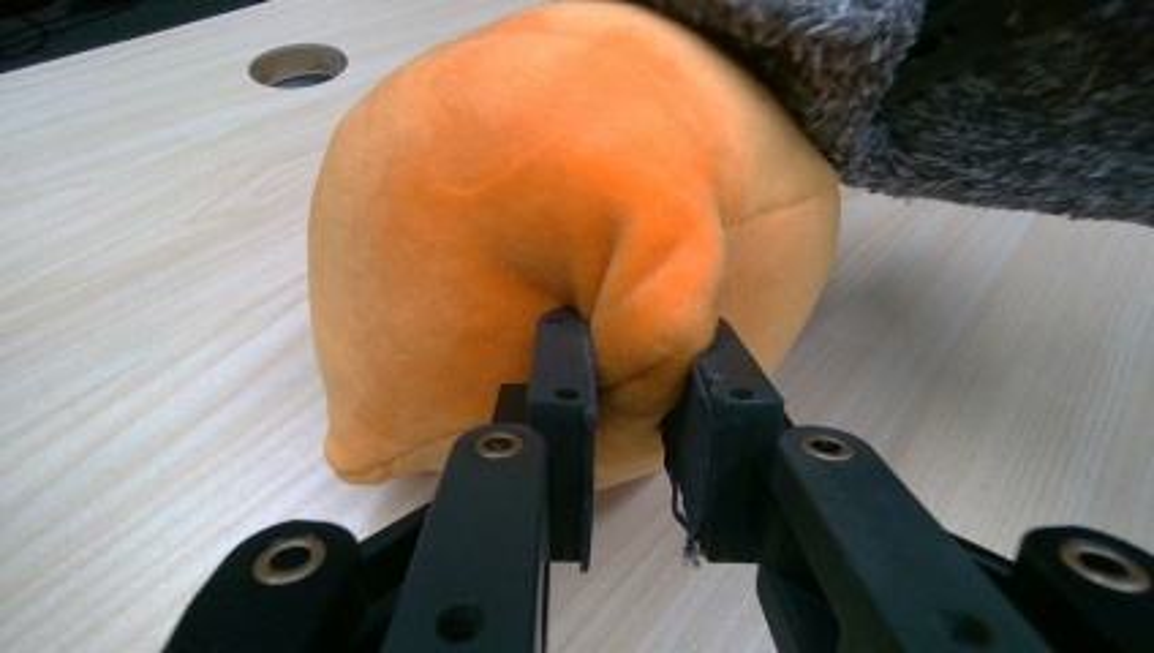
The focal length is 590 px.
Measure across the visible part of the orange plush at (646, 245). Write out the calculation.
Actual span ≈ 10.6 cm
Endpoints: (308, 238), (833, 249)
Span in pixels = √((833 - 308)² + (249 - 238)²) = 525 px
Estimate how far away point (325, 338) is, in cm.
11.8
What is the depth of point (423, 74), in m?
0.09
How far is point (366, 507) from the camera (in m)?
0.16
